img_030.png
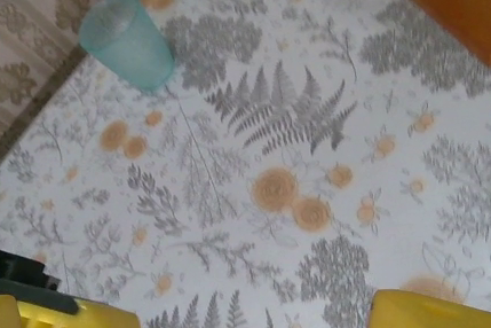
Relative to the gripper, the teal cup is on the left.
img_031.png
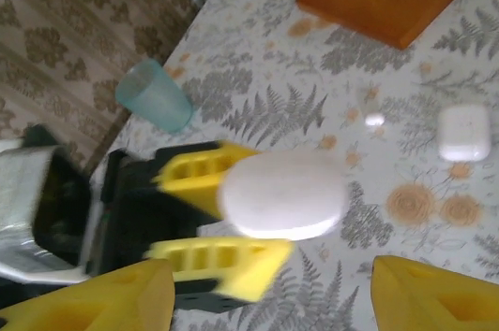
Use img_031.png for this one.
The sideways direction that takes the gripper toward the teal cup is left.
